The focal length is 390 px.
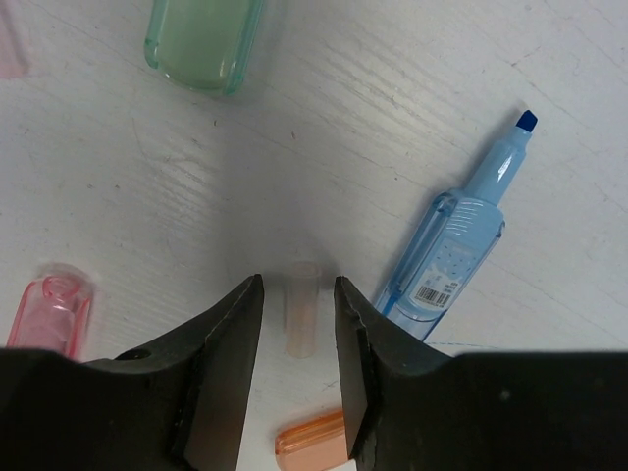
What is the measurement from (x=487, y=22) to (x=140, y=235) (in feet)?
0.44

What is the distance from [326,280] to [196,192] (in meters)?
0.06

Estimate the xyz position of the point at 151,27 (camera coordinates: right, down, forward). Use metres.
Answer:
(-0.044, -0.057, 0.102)

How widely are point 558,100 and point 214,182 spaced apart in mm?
119

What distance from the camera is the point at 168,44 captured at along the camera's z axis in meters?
0.10

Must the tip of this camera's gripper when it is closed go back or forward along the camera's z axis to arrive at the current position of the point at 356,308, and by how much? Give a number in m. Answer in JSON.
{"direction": "back", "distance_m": 0.044}

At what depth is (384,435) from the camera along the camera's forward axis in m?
0.06

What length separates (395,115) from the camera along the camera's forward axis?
125mm

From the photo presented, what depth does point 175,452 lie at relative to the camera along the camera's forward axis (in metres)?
0.06

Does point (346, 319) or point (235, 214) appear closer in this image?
point (346, 319)

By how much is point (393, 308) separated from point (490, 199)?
52 millimetres

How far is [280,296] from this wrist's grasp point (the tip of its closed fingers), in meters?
0.009

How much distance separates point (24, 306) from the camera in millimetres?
137

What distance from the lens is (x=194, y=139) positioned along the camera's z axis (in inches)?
4.85

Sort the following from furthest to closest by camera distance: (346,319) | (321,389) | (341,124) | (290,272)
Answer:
1. (321,389)
2. (290,272)
3. (341,124)
4. (346,319)

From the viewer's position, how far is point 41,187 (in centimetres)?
12.6

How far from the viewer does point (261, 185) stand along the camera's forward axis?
5.19 inches

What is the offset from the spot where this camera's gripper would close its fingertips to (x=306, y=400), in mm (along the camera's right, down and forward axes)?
(3, 58, 29)

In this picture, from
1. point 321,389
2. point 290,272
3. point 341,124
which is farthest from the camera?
point 321,389

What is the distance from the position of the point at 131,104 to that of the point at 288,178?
54mm

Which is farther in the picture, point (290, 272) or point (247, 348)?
point (290, 272)

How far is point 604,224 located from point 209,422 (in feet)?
0.53

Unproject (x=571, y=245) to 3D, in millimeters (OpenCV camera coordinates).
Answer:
(104, 2, 154)

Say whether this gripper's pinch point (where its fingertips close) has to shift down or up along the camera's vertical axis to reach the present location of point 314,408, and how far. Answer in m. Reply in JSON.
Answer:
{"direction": "down", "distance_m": 0.063}

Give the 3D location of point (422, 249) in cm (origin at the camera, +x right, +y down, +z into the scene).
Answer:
(3.9, 0.3, 13.8)

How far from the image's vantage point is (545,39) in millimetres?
119

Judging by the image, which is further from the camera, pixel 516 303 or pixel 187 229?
pixel 516 303
